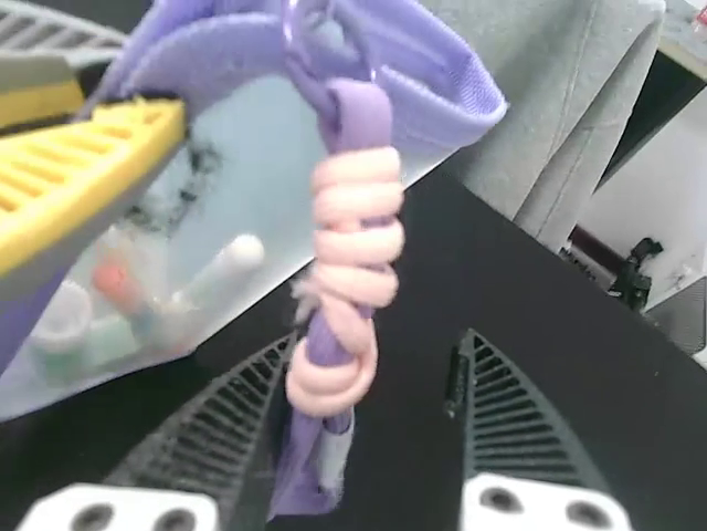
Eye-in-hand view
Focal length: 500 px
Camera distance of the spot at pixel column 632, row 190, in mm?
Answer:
About 1745 mm
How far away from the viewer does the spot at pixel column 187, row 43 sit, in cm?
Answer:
About 9.6 cm
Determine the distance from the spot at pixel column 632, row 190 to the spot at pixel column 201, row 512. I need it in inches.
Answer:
About 77.6 in
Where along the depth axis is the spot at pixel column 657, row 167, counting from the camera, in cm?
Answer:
About 165.6 cm
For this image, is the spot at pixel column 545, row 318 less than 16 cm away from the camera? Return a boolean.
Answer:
False
